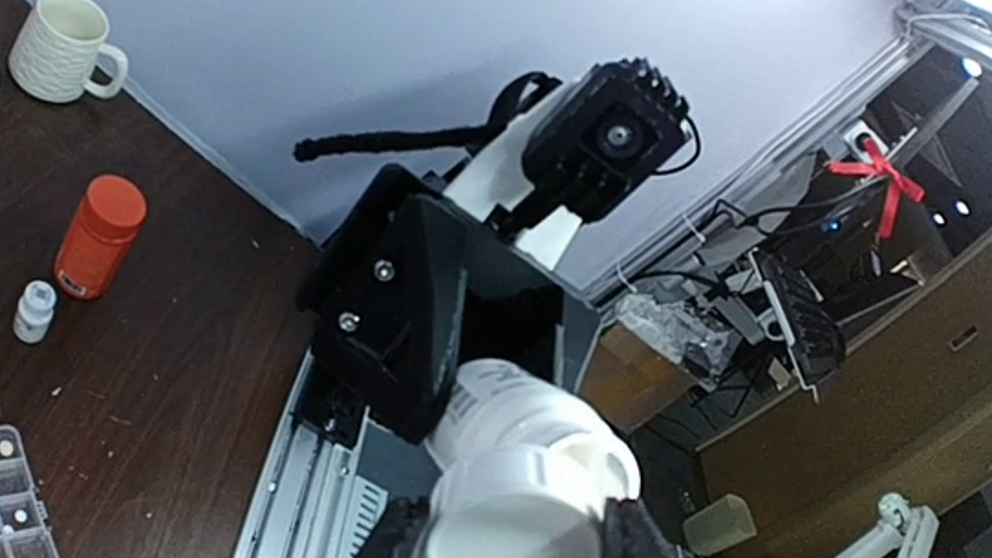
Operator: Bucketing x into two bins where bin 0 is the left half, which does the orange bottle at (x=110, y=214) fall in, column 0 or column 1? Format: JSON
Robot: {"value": "column 0"}
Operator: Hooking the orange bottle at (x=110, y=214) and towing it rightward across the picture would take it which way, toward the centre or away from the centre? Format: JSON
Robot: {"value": "toward the centre"}
